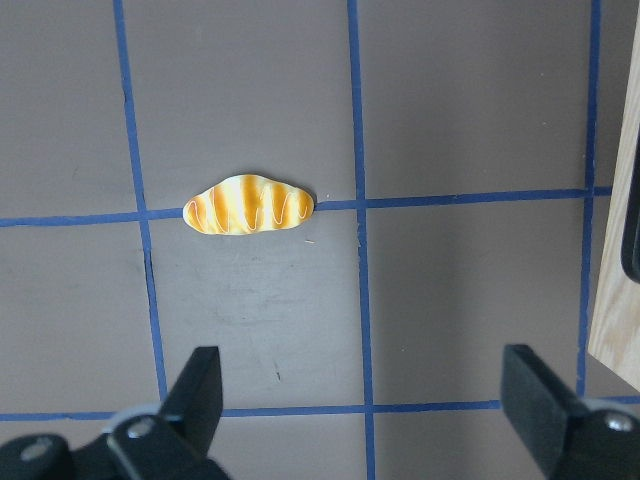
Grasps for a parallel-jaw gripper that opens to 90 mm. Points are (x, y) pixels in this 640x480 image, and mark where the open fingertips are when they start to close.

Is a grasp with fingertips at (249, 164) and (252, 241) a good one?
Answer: Yes

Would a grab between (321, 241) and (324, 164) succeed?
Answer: No

